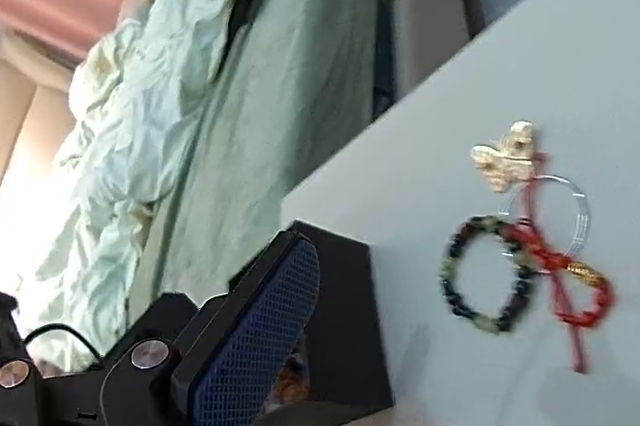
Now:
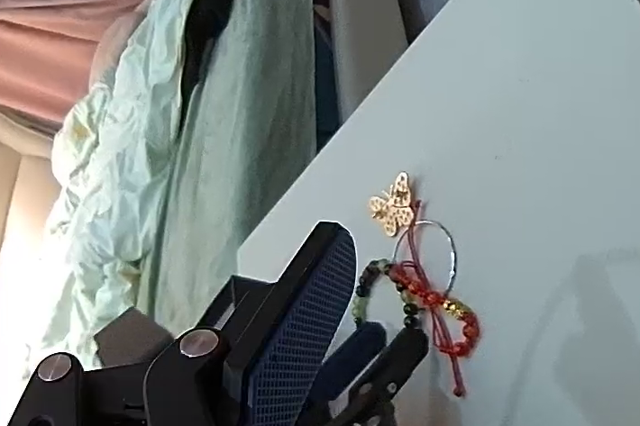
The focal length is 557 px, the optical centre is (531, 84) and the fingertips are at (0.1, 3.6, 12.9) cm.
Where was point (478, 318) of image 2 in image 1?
[613, 285]
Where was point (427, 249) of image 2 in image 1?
[548, 207]
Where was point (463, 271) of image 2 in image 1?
[596, 234]
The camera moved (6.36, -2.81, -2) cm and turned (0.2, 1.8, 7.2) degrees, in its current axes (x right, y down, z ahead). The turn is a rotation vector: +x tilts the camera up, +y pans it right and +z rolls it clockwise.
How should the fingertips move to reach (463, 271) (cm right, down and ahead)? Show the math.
In image 1: (596, 234)
Lens distortion: small
With the camera's turn undone = (596, 234) rotated by (-0.2, -1.8, -7.2) degrees = (597, 227)
Shift in x = 597 - 463 = 134 px
Pixels from centre = 597 - 531 = 66 px
Depth = (focal length * move right - pixels from centre * move ahead) / shift = (557 * 6.36 - 66 * (-2)) / 134 = (3542.52 - (-132)) / 134 = 3674.52 / 134 = 27.4 cm
Right of the camera ≈ -3.5 cm
Down from the camera ≈ 9.7 cm
From the fingertips = (right, down, depth) - fingertips = (-3.5, 9.7, 27.4) - (0.1, 3.6, 12.9) = (-3.6, 6.1, 14.5) cm
If I closed now, would that point be between the fingertips? no
